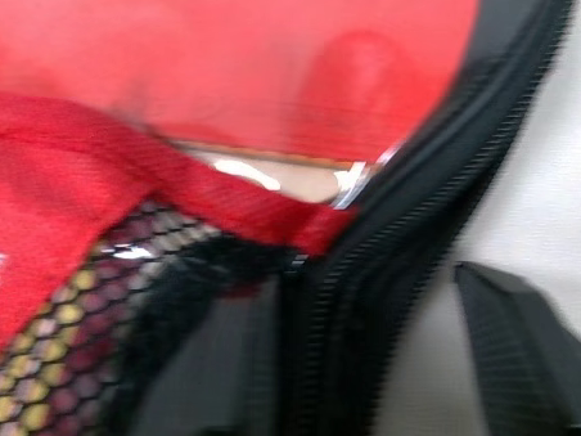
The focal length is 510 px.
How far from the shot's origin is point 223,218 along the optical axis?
0.097 meters

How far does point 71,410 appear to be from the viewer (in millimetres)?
78

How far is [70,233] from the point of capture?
91 mm

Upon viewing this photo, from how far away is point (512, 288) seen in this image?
0.078 m

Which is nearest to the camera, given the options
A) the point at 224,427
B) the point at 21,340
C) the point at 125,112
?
the point at 224,427

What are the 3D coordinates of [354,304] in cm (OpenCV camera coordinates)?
(1.1, 1.5, 8.8)

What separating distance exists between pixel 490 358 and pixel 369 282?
0.077 ft

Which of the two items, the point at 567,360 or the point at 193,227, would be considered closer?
the point at 567,360

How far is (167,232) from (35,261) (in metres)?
0.023

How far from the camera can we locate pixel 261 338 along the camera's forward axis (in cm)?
7.3

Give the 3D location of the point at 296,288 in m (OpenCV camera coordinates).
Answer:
(0.001, 0.012, 0.089)

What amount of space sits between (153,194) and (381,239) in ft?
0.145

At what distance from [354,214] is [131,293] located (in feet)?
0.134

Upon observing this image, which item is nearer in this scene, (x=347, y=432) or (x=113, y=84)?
(x=347, y=432)

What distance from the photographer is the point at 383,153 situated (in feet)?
0.319

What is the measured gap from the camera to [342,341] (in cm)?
8.8

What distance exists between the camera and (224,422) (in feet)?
0.197

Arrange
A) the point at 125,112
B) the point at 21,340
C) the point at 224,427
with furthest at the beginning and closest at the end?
the point at 125,112 → the point at 21,340 → the point at 224,427

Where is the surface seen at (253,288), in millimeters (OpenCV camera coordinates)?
(-6, 12, 86)

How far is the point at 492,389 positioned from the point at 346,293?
2.8 cm

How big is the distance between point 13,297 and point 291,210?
0.050m

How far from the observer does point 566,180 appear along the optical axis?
10.8 centimetres

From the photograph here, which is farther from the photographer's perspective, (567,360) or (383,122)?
(383,122)
